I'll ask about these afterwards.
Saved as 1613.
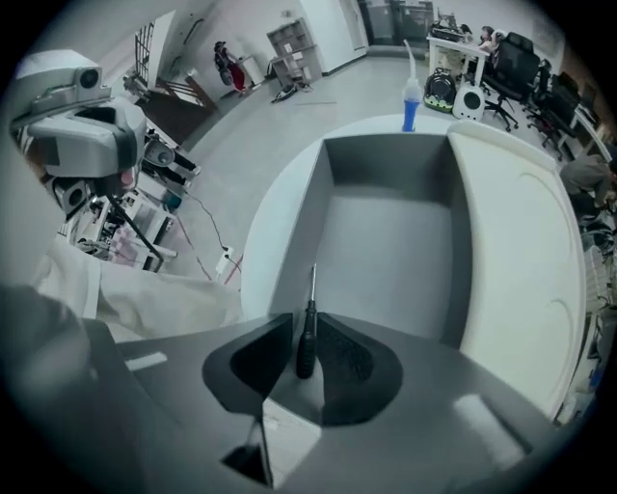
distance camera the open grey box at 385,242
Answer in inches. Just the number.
6.0
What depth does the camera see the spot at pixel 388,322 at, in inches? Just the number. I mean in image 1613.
4.9
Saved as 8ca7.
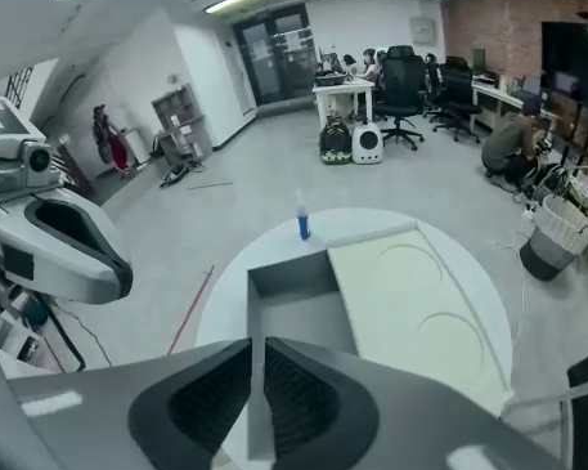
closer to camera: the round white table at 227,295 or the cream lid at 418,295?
cream lid
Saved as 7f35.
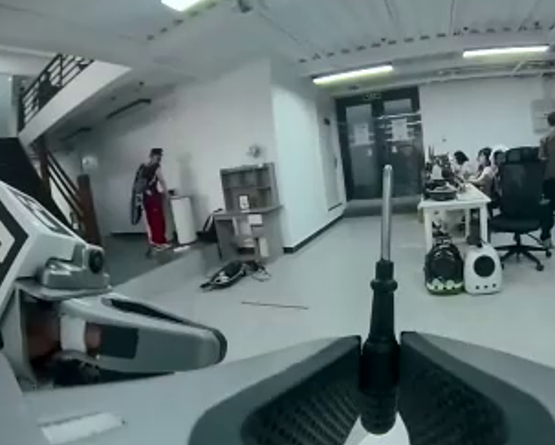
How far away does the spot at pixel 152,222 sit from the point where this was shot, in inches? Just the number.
180.6
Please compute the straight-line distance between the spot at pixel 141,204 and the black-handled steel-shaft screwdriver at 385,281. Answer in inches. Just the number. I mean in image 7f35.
193.7
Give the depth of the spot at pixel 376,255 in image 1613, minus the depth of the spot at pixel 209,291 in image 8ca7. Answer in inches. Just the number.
-38.6
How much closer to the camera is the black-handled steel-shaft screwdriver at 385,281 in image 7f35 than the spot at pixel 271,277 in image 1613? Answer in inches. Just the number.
3.4
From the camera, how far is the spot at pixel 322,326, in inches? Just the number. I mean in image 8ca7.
10.4
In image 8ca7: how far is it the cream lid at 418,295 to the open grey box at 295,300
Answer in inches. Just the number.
7.0
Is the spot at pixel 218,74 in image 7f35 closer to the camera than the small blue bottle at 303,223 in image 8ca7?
nope
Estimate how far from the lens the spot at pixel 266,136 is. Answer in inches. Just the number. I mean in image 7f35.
156.0
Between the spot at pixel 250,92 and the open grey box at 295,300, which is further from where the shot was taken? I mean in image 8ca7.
spot at pixel 250,92
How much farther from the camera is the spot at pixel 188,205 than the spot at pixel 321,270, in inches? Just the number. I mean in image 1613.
62.1
